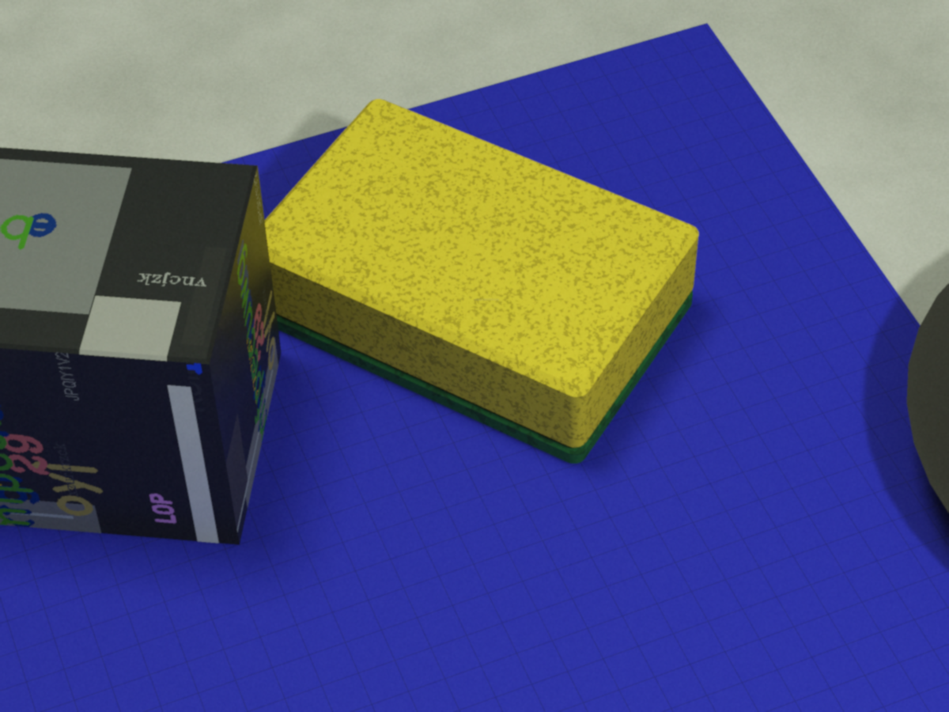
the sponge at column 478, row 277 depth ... 56.4 cm
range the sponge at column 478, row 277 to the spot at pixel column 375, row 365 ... 3.9 cm
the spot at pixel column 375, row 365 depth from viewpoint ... 57.9 cm
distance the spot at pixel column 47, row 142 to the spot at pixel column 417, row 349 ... 15.2 cm
